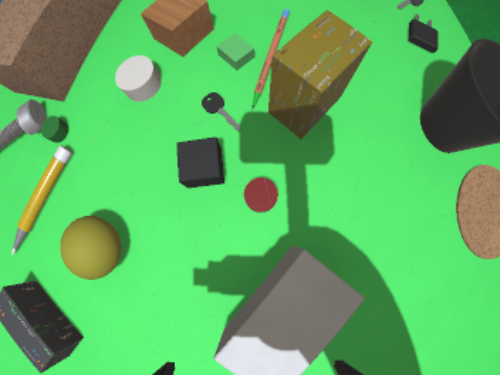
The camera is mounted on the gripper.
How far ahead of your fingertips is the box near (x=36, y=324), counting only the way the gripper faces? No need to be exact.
80 millimetres in the pointing direction.
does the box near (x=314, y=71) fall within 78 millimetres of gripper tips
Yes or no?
no
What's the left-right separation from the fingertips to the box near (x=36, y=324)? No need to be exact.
200 millimetres left, approximately.
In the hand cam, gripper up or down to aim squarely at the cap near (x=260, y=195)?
Shift up.
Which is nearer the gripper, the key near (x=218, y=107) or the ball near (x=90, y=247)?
Nearer: the ball
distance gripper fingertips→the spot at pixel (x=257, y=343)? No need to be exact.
46 millimetres, roughly.
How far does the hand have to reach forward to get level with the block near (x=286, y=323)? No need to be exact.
Still 45 millimetres.
